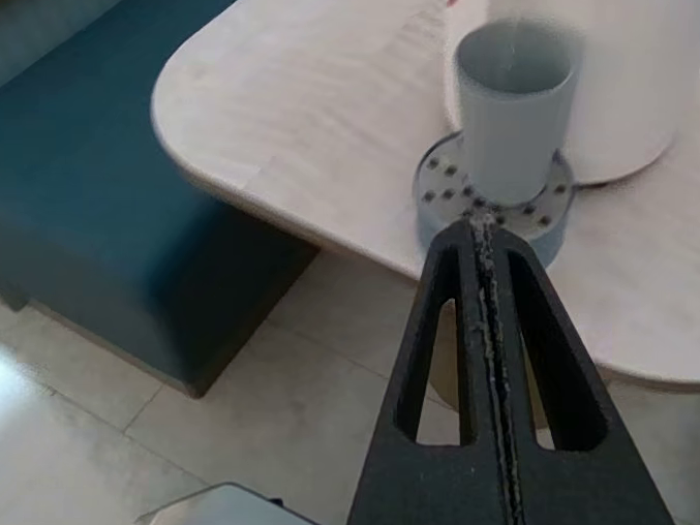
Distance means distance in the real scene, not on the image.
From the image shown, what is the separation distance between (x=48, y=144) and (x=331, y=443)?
2.240ft

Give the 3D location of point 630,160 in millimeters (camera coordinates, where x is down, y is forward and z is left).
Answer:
(-83, 519, -227)

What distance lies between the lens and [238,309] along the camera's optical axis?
47.86 inches

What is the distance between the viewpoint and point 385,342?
1294 mm

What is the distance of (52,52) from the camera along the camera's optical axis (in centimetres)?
127.1

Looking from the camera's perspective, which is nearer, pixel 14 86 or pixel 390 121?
pixel 390 121

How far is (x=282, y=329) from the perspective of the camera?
4.402 feet

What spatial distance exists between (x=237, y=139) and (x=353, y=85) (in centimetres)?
12.6

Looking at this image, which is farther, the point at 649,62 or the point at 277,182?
the point at 277,182

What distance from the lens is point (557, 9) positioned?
41.6cm

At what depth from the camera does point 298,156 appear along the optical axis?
603 mm

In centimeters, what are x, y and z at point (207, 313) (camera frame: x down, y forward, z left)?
(8.5, 112.8, 23.4)

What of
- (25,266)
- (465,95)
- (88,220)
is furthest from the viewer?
(25,266)

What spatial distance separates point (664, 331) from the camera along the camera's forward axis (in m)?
0.45

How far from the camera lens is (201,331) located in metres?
1.13

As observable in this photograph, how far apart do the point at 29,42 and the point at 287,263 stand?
599 millimetres

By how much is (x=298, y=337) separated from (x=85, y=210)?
0.48 m

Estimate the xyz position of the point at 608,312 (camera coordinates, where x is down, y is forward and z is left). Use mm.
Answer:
(37, 469, -189)

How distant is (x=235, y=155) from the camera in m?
0.61

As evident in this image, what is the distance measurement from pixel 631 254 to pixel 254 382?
2.975ft

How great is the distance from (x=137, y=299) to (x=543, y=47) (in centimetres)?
72.9

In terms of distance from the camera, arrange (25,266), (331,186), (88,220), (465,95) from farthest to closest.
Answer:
(25,266) → (88,220) → (331,186) → (465,95)
